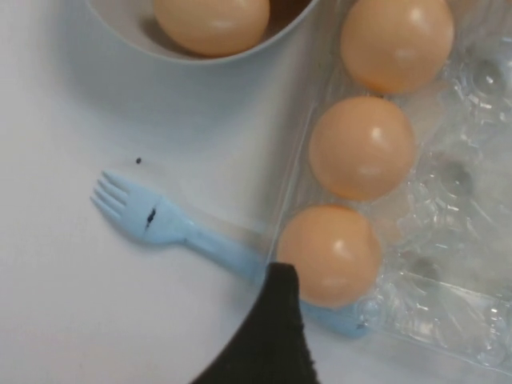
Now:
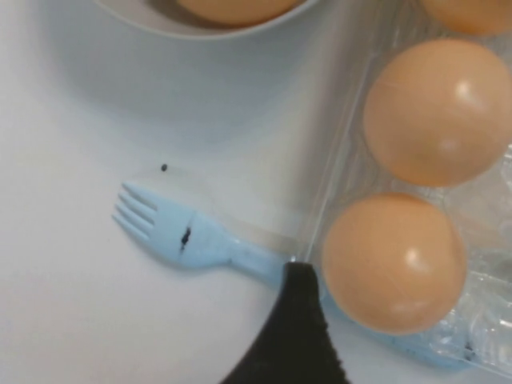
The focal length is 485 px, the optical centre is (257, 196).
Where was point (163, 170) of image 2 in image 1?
[137, 162]
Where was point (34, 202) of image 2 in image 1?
[24, 181]
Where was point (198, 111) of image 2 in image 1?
[170, 118]
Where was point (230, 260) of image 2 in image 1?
[185, 239]
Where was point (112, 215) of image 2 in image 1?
[90, 197]
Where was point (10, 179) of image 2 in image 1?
[6, 161]
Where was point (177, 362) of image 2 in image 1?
[133, 325]
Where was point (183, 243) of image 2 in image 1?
[148, 221]
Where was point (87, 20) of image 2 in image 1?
[87, 37]
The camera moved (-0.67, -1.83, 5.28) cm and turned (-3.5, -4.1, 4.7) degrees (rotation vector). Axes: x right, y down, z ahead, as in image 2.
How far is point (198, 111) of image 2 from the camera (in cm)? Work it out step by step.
Same point in image 1: (170, 118)
Lens distortion: small
Without the rotation = (170, 118) rotated by (3.5, 4.1, -4.7) degrees = (197, 94)
Parallax in y = 94 - 111 = -17 px
Pixels from centre = 94 - 196 = -102 px
Depth = (focal length * move down - pixels from centre * move ahead) / parallax = (485 * (-1.83) - (-102) * 5.28) / (-17) = (-887.55 - (-538.56)) / (-17) = -348.99 / (-17) = 20.5 cm
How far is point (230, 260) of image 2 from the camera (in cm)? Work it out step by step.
Same point in image 1: (185, 239)
Lens distortion: small
Without the rotation = (185, 239) rotated by (3.5, 4.1, -4.7) degrees = (223, 213)
Parallax in y = 213 - 260 = -47 px
Pixels from centre = 213 - 196 = 17 px
Depth = (focal length * move down - pixels from centre * move ahead) / parallax = (485 * (-1.83) - 17 * 5.28) / (-47) = (-887.55 - 89.76) / (-47) = -977.31 / (-47) = 20.8 cm
